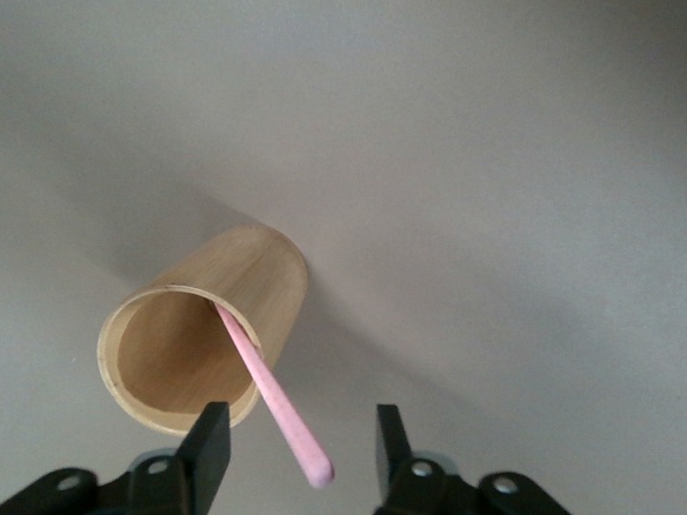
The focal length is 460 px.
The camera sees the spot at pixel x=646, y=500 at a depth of 0.352 m.
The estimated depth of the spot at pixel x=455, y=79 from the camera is 0.277 m.
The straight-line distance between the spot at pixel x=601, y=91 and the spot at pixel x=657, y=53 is 0.034 m.
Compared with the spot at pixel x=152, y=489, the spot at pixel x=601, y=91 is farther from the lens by 0.168 m.
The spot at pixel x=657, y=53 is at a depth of 0.264 m.
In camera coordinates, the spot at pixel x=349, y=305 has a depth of 0.325 m.
